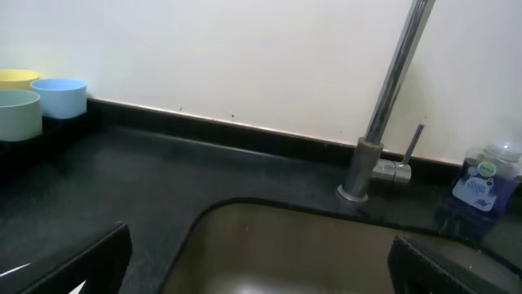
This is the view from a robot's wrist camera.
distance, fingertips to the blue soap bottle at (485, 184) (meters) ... 0.44
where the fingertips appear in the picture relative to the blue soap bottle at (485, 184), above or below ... below
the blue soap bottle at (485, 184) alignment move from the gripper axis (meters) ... right by 0.33 and down by 0.15
